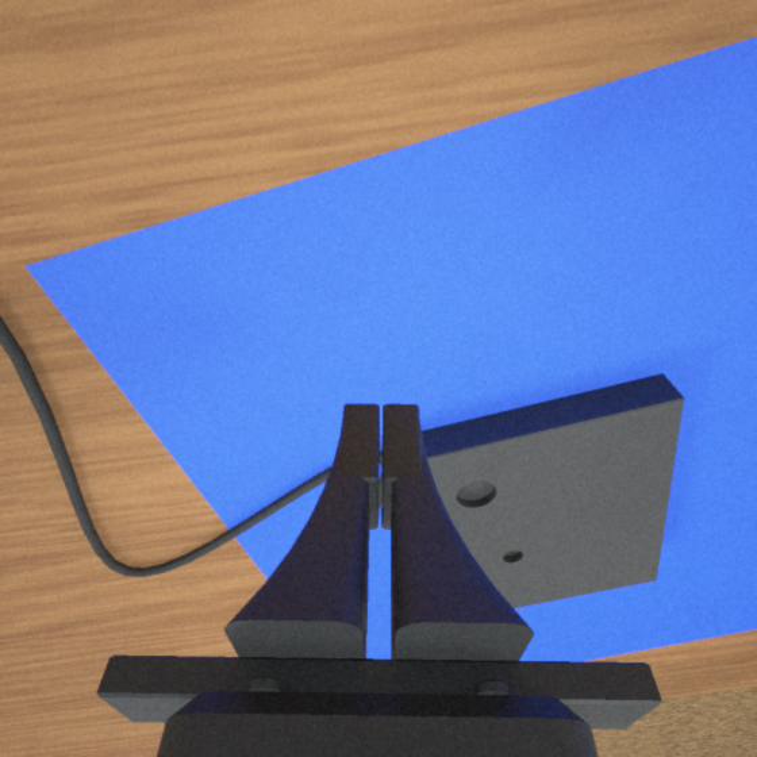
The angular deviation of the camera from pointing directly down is 37°.
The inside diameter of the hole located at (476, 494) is 1.8 centimetres.
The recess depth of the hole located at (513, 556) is 0.4 centimetres.
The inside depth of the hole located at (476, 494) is 0.4 centimetres.
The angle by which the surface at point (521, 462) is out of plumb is 90°.
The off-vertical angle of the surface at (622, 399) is 0°.
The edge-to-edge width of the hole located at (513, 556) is 1.0 centimetres.
